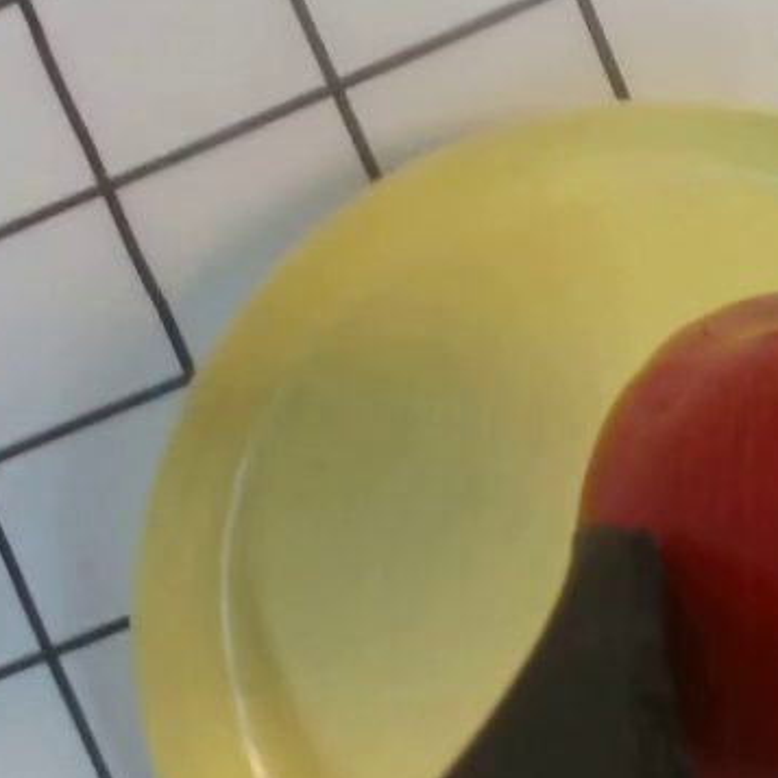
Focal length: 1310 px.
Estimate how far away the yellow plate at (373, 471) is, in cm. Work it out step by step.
Physical size ≈ 15.0 cm
Edge pixels: (152, 747), (739, 111)
Apparent size = √((739 − 152)² + (747 − 111)²) = 865 px
Depth = focal length × physical size ÷ apparent size = 1310 × 15.0 ÷ 865 = 22.7 cm
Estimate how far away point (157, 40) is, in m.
0.243
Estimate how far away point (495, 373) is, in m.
0.240
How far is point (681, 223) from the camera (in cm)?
23.4
